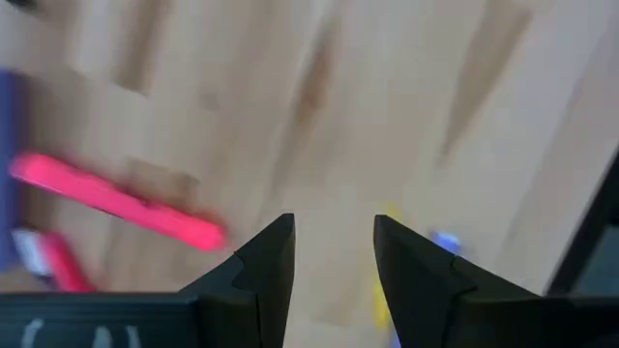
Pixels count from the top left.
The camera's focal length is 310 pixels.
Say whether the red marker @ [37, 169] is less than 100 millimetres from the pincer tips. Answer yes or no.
no
